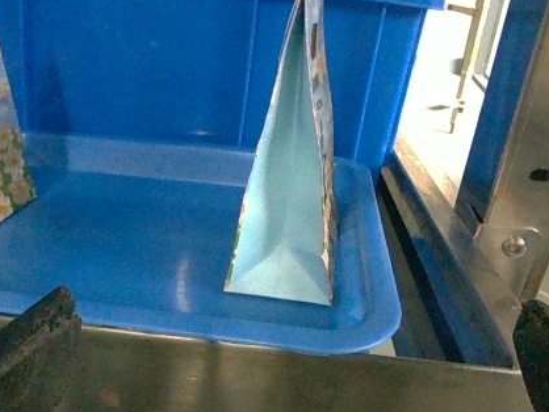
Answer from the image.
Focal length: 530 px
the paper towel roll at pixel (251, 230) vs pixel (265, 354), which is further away I can't find the paper towel roll in this picture.
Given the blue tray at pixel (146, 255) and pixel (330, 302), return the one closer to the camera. The nearer one is pixel (330, 302).
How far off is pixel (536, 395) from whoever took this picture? Estimated at 10.0 centimetres.
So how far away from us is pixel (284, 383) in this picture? Maybe 21.3 centimetres.
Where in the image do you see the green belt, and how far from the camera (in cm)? I can't spot any green belt.
